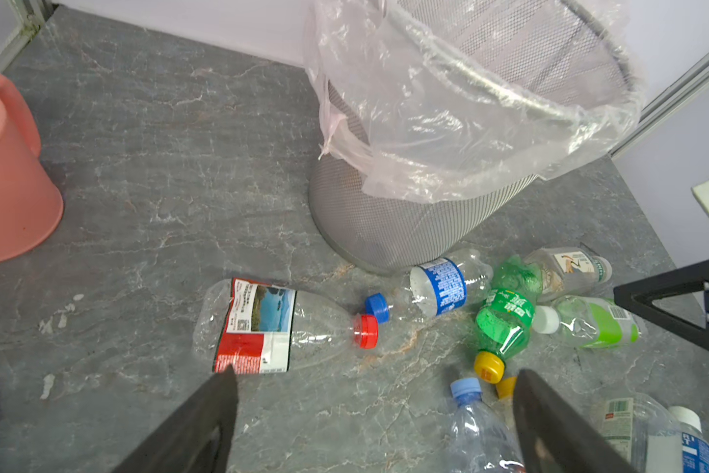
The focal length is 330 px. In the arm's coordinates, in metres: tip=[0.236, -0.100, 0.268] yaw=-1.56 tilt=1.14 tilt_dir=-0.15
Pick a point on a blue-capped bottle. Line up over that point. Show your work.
Blue-capped bottle: at (444, 285)
Going straight down, the gripper lands at: (260, 449)
Offset right in the image ≈ 0.172 m
Offset up in the image ≈ 0.143 m
Image right, in the arm's axes = (cos(yaw), sin(yaw)) = (cos(-1.56), sin(-1.56)) = (0.011, -1.000)
Image up, in the arm's axes = (-sin(yaw), cos(yaw)) = (1.000, 0.011)
Move = offset right * image right + offset up * image up = 0.172 * (0.011, -1.000) + 0.143 * (1.000, 0.011) = (0.145, -0.170) m
Target = tip + move = (0.236, -0.100) + (0.145, -0.170) = (0.381, -0.270) m
Length of the move = sqrt(0.145^2 + (-0.170)^2) = 0.223 m
Already lined up (within 0.02 m)? 0.223 >= 0.02, so no
